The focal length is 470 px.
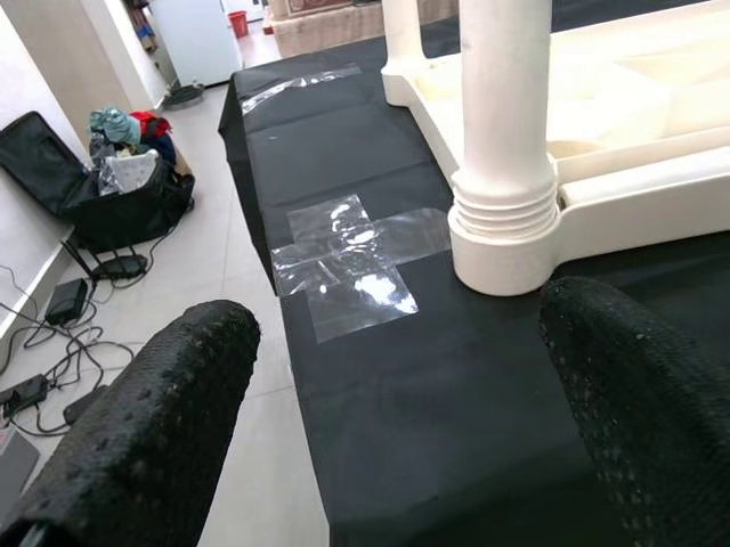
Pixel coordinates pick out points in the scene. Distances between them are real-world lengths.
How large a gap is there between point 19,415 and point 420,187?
1366 mm

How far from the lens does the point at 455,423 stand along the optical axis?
0.605 ft

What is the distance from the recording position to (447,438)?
0.18 m

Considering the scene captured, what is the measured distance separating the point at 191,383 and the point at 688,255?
0.24 meters

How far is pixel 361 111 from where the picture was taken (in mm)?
483

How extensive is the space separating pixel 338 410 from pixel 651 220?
177mm

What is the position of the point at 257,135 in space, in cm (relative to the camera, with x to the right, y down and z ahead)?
(-12.0, -14.5, 49.0)

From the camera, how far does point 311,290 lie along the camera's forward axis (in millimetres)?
269

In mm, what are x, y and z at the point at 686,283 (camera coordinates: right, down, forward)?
(145, 5, 213)

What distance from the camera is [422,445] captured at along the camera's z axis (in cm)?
18.0

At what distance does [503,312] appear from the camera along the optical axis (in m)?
0.22

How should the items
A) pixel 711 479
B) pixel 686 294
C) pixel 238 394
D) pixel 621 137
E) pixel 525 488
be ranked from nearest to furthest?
1. pixel 711 479
2. pixel 238 394
3. pixel 525 488
4. pixel 686 294
5. pixel 621 137

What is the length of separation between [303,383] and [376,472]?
0.06 m

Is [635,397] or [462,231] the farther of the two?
[462,231]

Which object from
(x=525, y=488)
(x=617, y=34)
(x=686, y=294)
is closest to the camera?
(x=525, y=488)

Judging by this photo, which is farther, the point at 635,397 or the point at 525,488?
the point at 525,488

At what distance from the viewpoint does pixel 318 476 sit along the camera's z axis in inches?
7.05

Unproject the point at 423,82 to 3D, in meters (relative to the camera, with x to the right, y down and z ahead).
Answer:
(0.051, -0.182, 0.445)

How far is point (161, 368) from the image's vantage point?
0.07 m

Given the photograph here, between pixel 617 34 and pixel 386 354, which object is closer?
pixel 386 354

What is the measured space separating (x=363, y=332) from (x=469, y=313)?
2.10 inches

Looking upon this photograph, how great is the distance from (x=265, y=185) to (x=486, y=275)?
23.1 cm

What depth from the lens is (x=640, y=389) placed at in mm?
67
